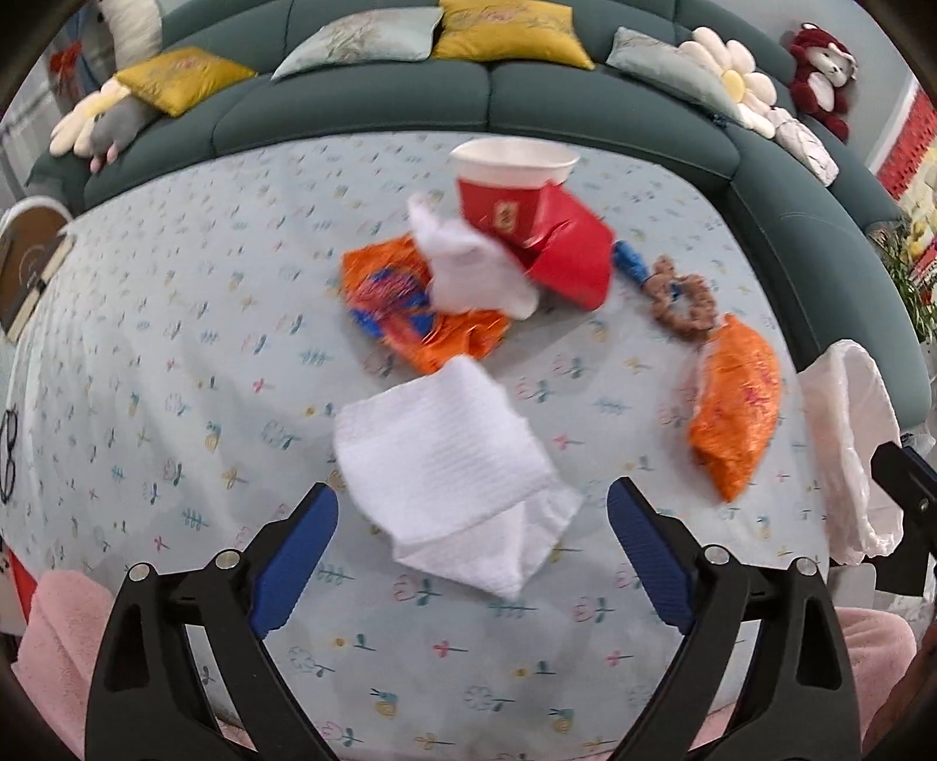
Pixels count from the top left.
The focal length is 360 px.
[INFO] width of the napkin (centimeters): 7.8
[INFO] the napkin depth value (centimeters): 15.4
